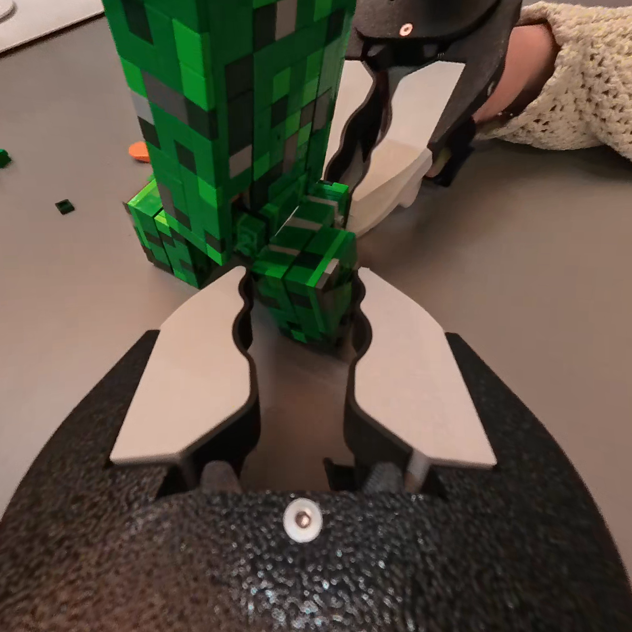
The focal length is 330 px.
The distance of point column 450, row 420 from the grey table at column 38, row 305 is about 19.5 cm.
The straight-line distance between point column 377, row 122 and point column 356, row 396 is 17.5 cm.
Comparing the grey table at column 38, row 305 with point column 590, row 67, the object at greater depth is point column 590, row 67.
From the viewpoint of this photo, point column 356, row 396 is 7.6 cm away.
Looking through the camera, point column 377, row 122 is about 18.7 cm away.
